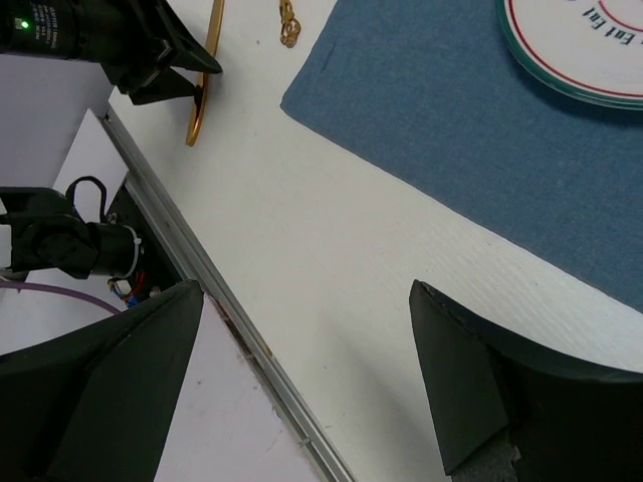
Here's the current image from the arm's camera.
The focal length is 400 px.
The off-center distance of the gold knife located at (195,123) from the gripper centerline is 147 millimetres to the left.
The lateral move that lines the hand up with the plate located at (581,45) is 166 millimetres to the right.
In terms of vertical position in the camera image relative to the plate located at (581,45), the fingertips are further down.
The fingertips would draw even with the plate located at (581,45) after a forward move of 169 millimetres.
